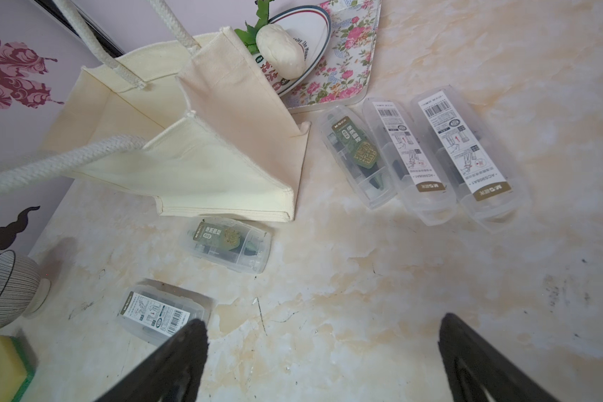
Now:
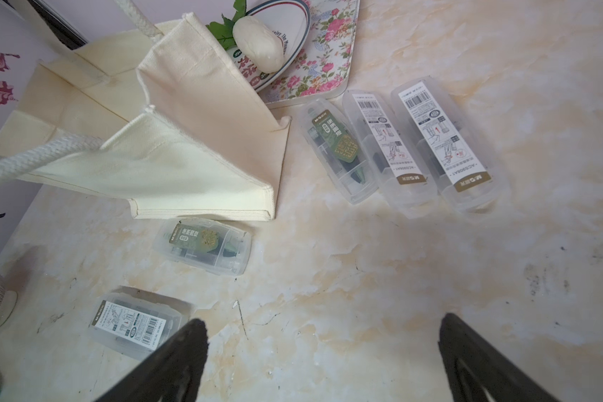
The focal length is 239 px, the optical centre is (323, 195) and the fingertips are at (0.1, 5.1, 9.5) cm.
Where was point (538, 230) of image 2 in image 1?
[559, 241]
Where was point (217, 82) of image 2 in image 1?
[245, 90]
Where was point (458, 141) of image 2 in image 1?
[478, 151]
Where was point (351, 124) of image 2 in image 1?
[371, 131]
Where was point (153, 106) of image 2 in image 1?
[194, 111]
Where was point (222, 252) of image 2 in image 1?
[243, 251]
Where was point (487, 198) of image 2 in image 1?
[506, 208]
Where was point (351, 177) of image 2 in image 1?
[369, 182]
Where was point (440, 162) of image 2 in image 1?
[459, 171]
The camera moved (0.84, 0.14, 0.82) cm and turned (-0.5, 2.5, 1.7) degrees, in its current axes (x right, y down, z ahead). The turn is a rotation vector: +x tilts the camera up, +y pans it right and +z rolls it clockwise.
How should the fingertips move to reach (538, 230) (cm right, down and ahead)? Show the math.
Match in image 1: (559, 241)
Lens distortion: small
Without the rotation = (559, 241) rotated by (0.5, -2.5, -1.7) degrees = (540, 230)
Parallax in x = 540 − 538 = 2 px, too small to triangulate
Estimated depth ≈ 16.7 cm
Right of the camera ≈ 15.1 cm
Down from the camera ≈ 2.3 cm
Offset = (right, down, depth) − fingertips = (15.1, 2.3, 16.7) − (0.1, 5.1, 9.5) = (15.0, -2.8, 7.2) cm
Would the fingertips close on that exact spot? no
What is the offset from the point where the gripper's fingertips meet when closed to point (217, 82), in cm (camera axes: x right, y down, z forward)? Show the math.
Match in image 1: (245, 90)
Lens distortion: small
Without the rotation = (245, 90) rotated by (0.5, -2.5, -1.7) degrees = (230, 88)
Parallax in x = 230 − 217 = 13 px
Pixels from centre = 230 − 323 = -93 px
Depth = (focal length × move right − pixels from centre × move ahead) ÷ parallax = (239 × 0.84 − (-93) × 0.82) ÷ 13 = (200.76 − (-76.26)) ÷ 13 = 277.02 ÷ 13 = 21.3 cm
Right of the camera ≈ -9.4 cm
Down from the camera ≈ -9.4 cm
Offset = (right, down, depth) − fingertips = (-9.4, -9.4, 21.3) − (0.1, 5.1, 9.5) = (-9.5, -14.5, 11.8) cm
Would the fingertips close on that exact spot? no
